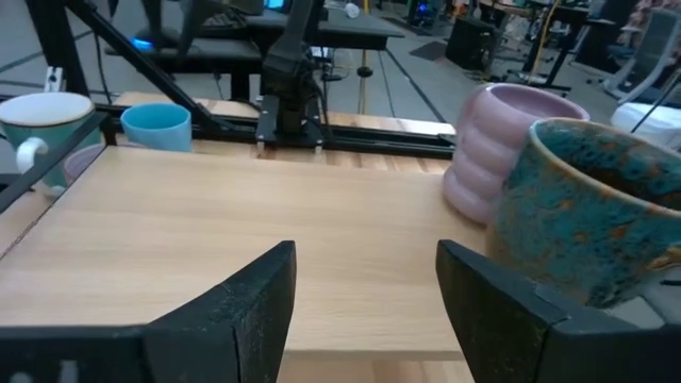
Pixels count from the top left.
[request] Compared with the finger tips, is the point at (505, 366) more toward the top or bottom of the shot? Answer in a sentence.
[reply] The point at (505, 366) is nearer the bottom of the shot than the finger tips.
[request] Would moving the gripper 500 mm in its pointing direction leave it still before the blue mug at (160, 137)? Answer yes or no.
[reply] no
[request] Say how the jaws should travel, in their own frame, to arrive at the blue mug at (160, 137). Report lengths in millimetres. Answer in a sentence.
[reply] It's 247 mm left, 35 mm down and 354 mm forward in the gripper's frame.
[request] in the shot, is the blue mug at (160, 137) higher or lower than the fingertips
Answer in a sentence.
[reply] The blue mug at (160, 137) is higher in the shot.
